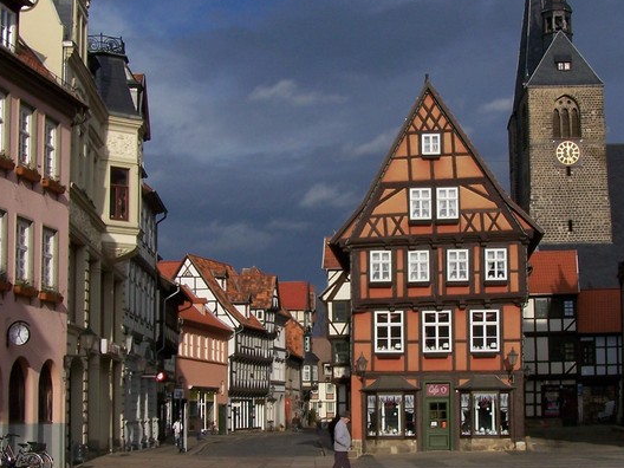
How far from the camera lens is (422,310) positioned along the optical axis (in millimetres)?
47649

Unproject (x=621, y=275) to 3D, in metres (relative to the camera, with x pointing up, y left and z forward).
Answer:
(-2.35, -17.36, 69.50)

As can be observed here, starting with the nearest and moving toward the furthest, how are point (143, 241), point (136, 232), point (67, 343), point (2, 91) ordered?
point (2, 91)
point (67, 343)
point (136, 232)
point (143, 241)

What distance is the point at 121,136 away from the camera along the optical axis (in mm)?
43888

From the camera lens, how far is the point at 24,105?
3090 cm

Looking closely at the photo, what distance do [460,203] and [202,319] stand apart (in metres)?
32.5

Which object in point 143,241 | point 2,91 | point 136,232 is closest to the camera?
point 2,91

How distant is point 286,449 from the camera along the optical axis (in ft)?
169

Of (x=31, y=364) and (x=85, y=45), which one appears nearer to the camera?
(x=31, y=364)

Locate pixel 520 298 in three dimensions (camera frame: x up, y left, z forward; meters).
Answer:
(-2.43, -7.86, 46.79)

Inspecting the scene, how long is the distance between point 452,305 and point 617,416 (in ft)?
107

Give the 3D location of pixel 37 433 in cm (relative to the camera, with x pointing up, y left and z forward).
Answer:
(-499, 687, 3160)

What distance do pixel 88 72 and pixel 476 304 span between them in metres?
17.1

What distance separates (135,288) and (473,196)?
14644mm

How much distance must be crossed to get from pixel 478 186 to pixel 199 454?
1474 cm

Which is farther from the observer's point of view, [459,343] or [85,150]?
[459,343]

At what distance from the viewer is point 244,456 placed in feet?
144

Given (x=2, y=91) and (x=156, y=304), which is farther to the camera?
(x=156, y=304)

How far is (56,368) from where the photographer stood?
32.9m

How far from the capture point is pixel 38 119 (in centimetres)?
3162

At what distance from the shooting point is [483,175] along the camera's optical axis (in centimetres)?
4843

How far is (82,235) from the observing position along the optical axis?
124ft

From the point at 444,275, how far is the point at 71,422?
1626cm
